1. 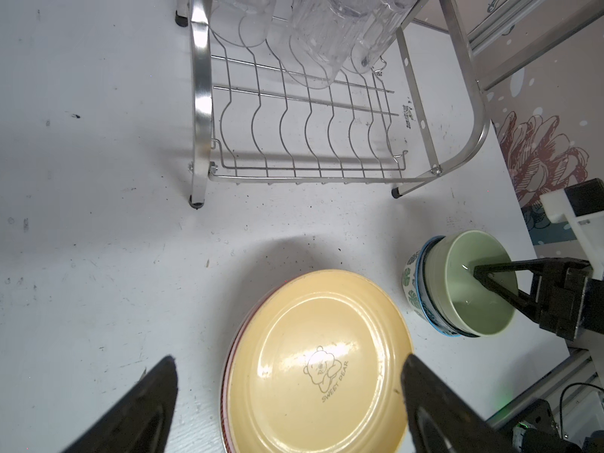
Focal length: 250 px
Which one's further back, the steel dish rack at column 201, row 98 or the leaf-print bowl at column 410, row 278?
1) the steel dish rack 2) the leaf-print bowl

2) the leaf-print bowl

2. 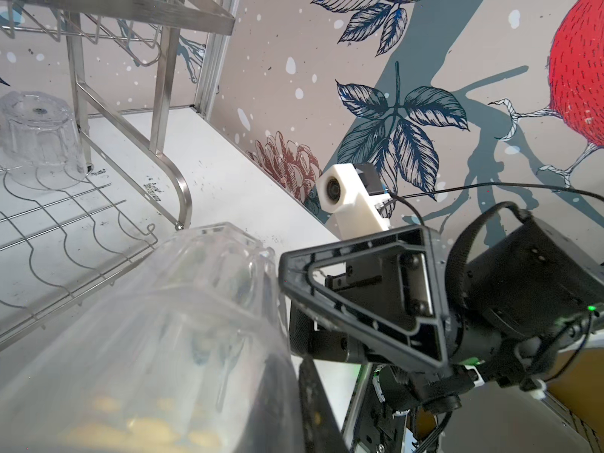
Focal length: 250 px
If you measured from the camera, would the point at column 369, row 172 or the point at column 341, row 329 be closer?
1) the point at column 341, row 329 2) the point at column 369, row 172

1) the point at column 341, row 329

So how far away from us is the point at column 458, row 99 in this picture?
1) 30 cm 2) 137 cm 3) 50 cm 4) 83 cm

3) 50 cm

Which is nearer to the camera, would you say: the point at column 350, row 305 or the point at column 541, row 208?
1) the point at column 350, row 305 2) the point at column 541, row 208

1) the point at column 350, row 305

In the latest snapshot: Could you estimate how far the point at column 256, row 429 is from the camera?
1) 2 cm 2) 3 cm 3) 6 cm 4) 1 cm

3) 6 cm

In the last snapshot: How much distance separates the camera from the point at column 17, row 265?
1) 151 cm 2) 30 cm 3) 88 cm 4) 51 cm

2) 30 cm

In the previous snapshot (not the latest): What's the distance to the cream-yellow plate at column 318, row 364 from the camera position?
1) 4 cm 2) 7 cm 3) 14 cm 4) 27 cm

4) 27 cm

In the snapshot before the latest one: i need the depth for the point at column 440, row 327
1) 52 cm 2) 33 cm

2) 33 cm

